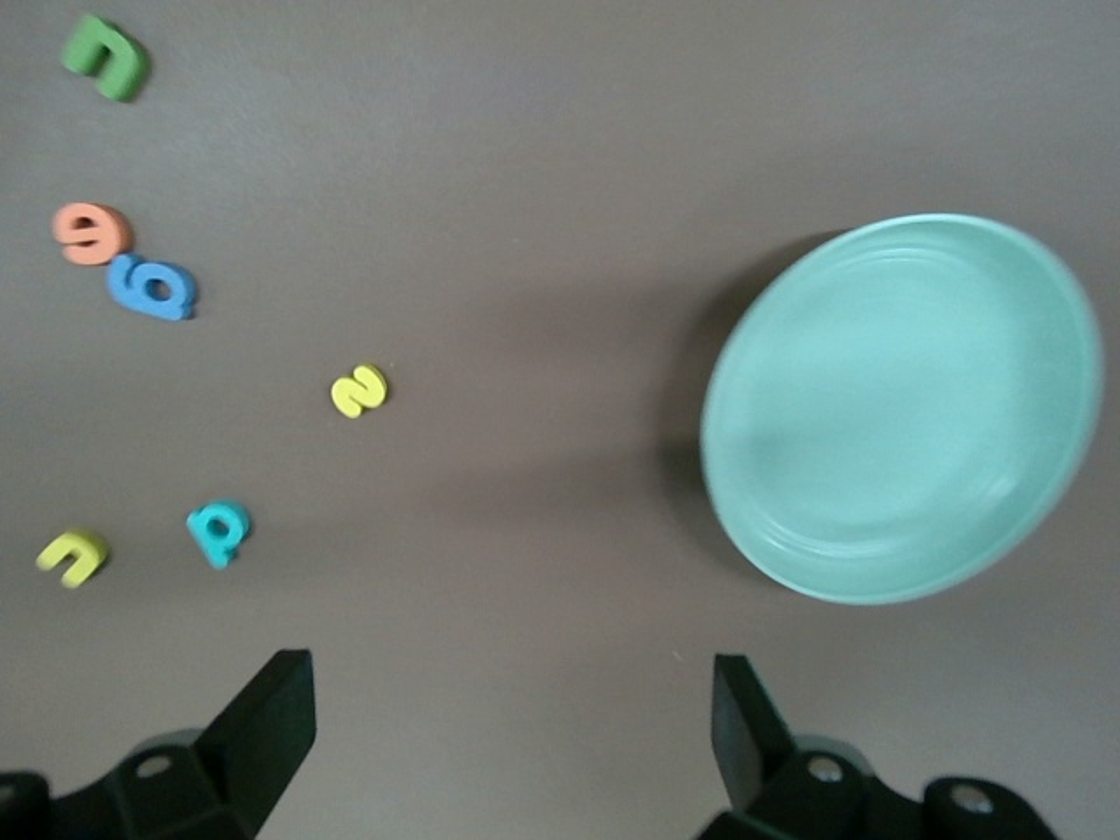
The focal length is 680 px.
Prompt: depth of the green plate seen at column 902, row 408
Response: 34.7 centimetres

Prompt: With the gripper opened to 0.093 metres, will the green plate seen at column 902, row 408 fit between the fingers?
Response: nope

